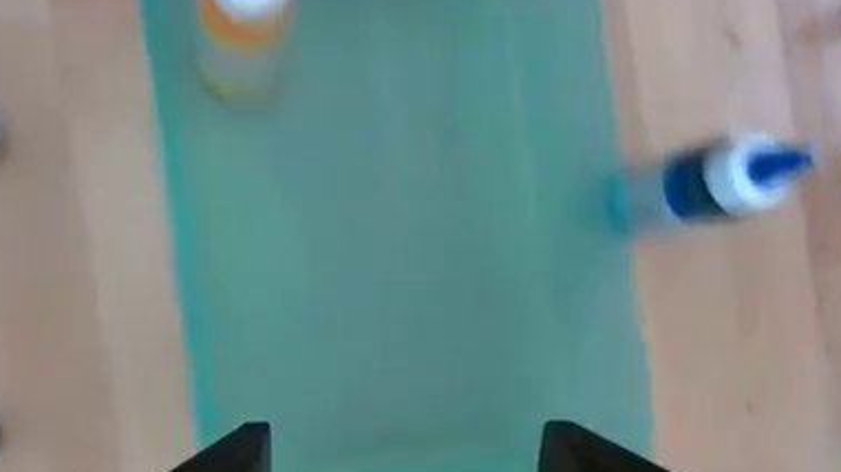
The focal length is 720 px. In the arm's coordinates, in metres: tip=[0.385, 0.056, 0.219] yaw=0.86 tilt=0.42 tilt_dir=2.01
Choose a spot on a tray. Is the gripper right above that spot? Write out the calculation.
Tray: at (402, 250)
Spot straight below the gripper: (280, 381)
Offset right in the picture ≈ 0.060 m
Offset up in the picture ≈ 0.062 m
Picture right, in the arm's axes = (cos(yaw), sin(yaw)) = (cos(0.86), sin(0.86)) = (0.652, 0.758)
Picture up, in the arm's axes = (-sin(yaw), cos(yaw)) = (-0.758, 0.652)
Move = offset right × picture right + offset up × picture up = 0.060 × (0.652, 0.758) + 0.062 × (-0.758, 0.652) = (-0.008, 0.086) m
Goal = tip + move = (0.385, 0.056) + (-0.008, 0.086) = (0.377, 0.142) m
Distance to move = √((-0.008)² + 0.086²) = 0.086 m
Lined up (within 0.02 m)? 0.086 ≥ 0.02, so no
